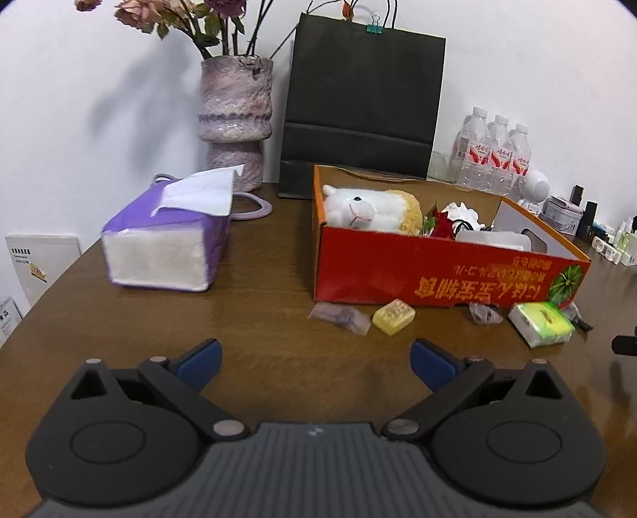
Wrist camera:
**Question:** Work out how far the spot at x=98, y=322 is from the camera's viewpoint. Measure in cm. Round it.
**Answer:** Looks like 20cm.

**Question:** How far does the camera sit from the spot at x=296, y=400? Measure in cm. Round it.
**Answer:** It's 17cm away.

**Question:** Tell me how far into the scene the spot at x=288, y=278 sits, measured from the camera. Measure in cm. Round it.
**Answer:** Its depth is about 28cm.

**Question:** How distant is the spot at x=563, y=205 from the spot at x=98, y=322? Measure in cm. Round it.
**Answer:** 92cm or so.

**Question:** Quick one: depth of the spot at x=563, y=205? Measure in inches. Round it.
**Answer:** Roughly 22in from the viewpoint.

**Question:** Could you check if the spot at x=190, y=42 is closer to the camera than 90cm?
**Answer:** yes

